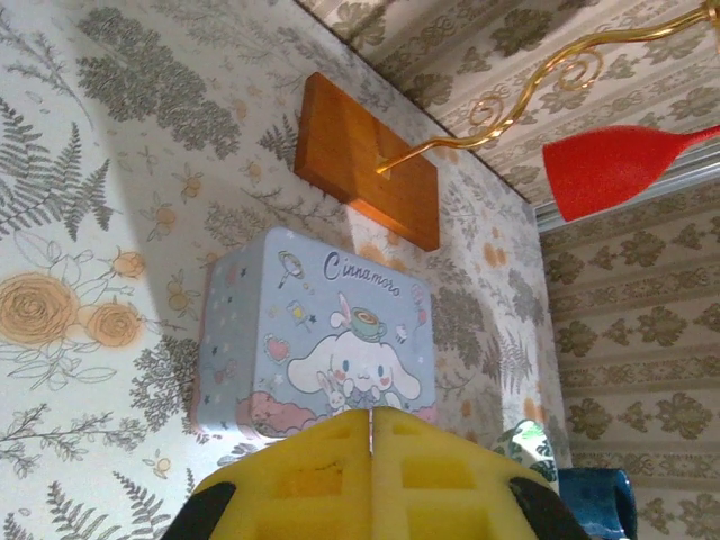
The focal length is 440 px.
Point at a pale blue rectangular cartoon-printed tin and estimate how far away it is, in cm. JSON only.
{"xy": [318, 332], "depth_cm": 28.3}
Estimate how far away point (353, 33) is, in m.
0.528
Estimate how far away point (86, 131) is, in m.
0.281
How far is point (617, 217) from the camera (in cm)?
82.2
